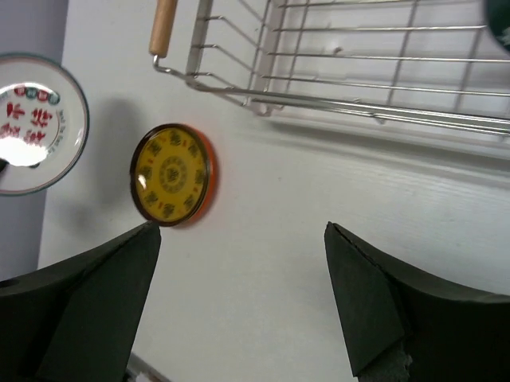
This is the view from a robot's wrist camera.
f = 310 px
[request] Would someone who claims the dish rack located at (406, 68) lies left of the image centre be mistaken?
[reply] Yes.
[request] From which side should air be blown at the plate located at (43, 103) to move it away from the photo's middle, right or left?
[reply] Right.
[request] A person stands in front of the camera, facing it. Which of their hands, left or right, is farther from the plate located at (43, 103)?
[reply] Left.
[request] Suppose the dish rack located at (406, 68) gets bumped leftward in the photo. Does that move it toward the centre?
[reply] Yes.
